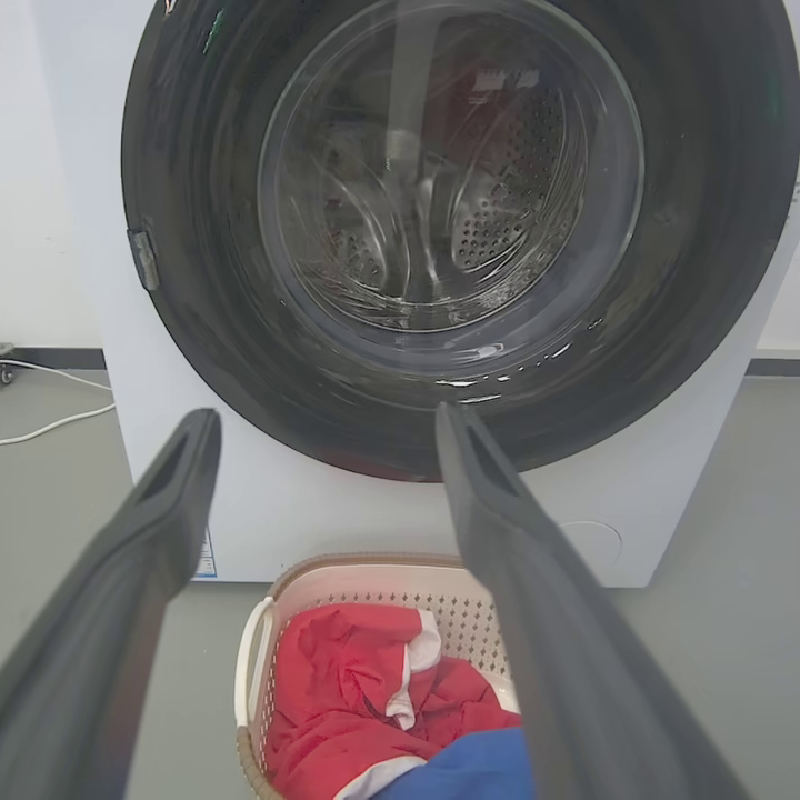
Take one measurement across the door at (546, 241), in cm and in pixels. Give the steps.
Real span ≈ 48.6 cm
Edges: (130, 241), (773, 241)
Span in the image = 773 - 130 = 643 px
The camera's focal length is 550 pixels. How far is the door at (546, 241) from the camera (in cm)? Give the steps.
Distance from the camera = focal length × real span / span in the image = 550 × 48.6 / 643 = 41.6 cm
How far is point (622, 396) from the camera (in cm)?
46.9
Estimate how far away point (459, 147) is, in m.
0.452
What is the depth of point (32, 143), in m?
0.952
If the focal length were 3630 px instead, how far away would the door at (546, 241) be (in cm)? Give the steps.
Distance from the camera = focal length × real span / span in the image = 3630 × 48.6 / 643 = 274.4 cm
